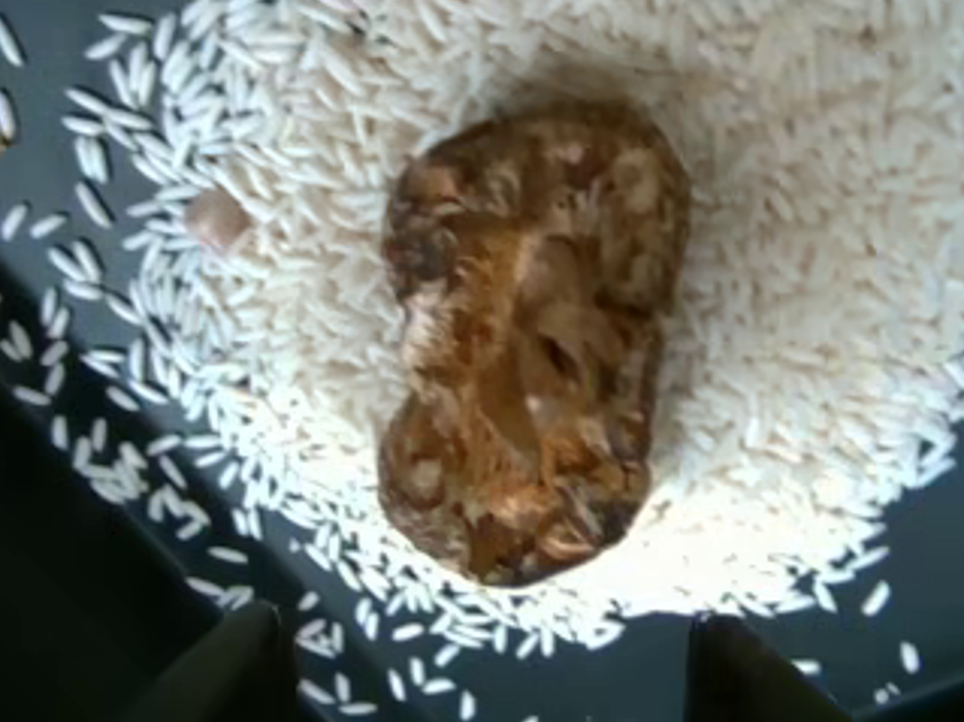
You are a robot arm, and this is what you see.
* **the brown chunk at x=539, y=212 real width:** 3.2 centimetres.
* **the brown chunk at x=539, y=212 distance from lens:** 11.4 centimetres.
